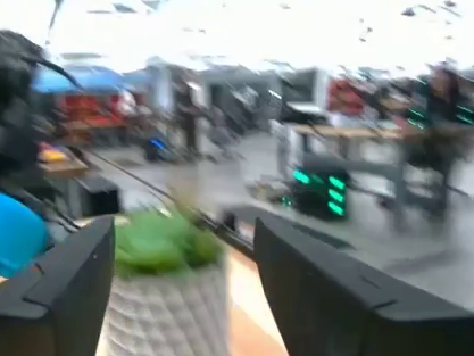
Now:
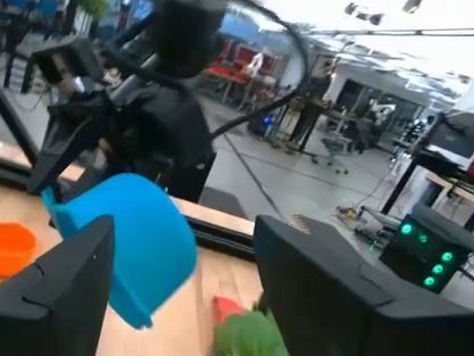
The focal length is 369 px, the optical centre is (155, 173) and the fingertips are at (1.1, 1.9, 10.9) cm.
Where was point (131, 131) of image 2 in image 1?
out of view
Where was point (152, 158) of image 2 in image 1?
[11, 177]
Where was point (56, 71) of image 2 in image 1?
out of view
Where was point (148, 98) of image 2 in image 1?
out of view
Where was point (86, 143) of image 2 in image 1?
out of view
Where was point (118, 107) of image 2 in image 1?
out of view
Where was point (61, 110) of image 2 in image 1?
out of view
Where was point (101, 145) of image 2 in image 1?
out of view
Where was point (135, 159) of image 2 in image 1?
out of view
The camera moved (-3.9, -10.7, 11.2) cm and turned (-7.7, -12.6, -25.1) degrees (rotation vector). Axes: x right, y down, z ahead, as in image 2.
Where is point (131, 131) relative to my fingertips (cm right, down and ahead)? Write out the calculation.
Same point in image 1: out of view, so can't triangulate
Depth ≈ 31.5 cm
Right of the camera = (x − centre x) × depth / focal length = (131 − 155) × 31.5 / 369 = -2.0 cm
Down from the camera = (y − centre y) × depth / focal length = (131 − 173) × 31.5 / 369 = -3.6 cm
Offset = (right, down, depth) − fingertips = (-2.0, -3.6, 31.5) − (1.1, 1.9, 10.9) = (-3.1, -5.5, 20.6) cm
Between the fingers? no
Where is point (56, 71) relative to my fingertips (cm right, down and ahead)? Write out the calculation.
Same point in image 1: out of view, so can't triangulate
Depth ≈ 30.4 cm
Right of the camera = (x − centre x) × depth / focal length = (56 − 155) × 30.4 / 369 = -8.2 cm
Down from the camera = (y − centre y) × depth / focal length = (71 − 173) × 30.4 / 369 = -8.4 cm
Offset = (right, down, depth) − fingertips = (-8.2, -8.4, 30.4) − (1.1, 1.9, 10.9) = (-9.3, -10.3, 19.5) cm
Between the fingers? no
